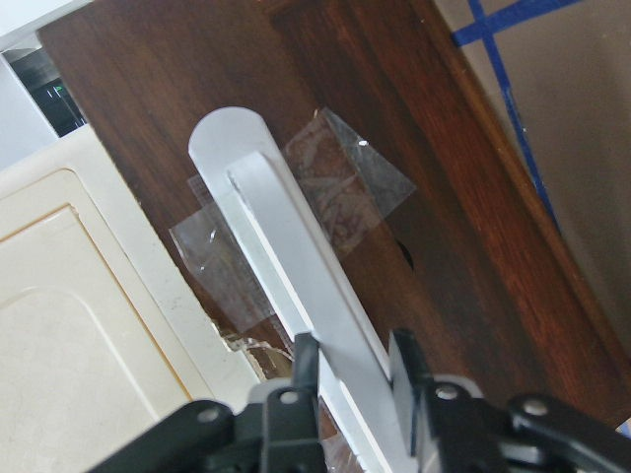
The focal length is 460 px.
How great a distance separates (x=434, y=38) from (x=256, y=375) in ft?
0.75

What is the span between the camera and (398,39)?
0.906 feet

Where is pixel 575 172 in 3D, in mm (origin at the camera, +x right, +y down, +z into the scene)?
(139, -34, 254)

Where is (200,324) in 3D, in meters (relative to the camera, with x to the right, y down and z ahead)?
(-0.071, 0.052, 0.266)

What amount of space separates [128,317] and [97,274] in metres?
0.03

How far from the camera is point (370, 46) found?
0.899 feet

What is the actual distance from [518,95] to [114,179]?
0.23m

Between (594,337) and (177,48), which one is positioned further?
(594,337)

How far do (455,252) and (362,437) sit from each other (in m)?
0.14

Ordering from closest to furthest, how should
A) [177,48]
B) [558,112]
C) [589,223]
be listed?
[177,48] → [558,112] → [589,223]

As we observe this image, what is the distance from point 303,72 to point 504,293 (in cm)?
17.9

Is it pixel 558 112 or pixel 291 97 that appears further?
pixel 558 112

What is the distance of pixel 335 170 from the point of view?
199mm

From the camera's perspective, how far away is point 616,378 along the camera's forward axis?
0.29 metres

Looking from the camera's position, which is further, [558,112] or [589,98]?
[558,112]

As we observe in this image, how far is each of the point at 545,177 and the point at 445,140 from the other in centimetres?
6.4

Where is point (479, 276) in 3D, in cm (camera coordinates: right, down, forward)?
(9.4, 2.5, 27.9)

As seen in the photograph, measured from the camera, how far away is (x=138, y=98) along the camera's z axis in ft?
0.66

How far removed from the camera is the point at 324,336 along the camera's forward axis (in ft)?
0.50

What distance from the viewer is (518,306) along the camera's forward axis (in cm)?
28.3

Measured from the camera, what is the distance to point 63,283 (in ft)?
0.84

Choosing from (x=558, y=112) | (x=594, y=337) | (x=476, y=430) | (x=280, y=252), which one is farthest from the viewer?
(x=594, y=337)

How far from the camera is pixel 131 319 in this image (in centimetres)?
26.1
